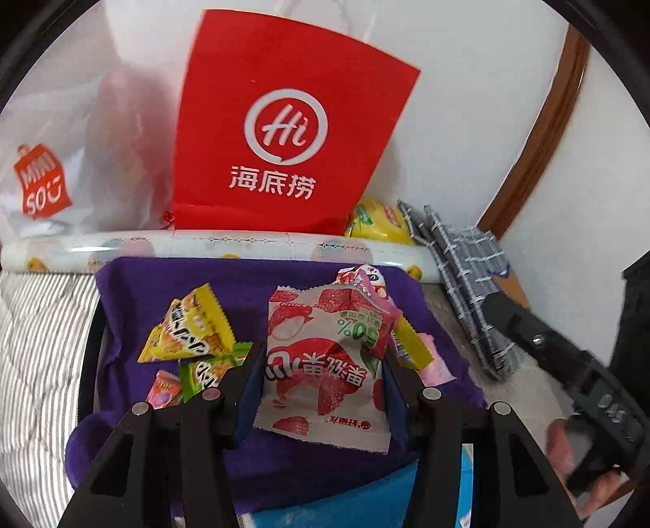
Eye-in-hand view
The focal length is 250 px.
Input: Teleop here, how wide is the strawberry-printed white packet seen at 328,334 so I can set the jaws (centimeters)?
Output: 4.8 centimeters
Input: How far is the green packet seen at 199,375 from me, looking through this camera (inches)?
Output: 5.8 inches
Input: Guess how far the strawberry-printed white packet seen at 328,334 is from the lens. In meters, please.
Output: 0.098 meters
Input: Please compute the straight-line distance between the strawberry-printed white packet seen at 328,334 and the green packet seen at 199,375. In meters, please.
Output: 0.107 meters
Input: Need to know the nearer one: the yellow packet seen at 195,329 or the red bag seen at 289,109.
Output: the yellow packet
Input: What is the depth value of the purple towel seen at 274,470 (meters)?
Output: 0.134 meters
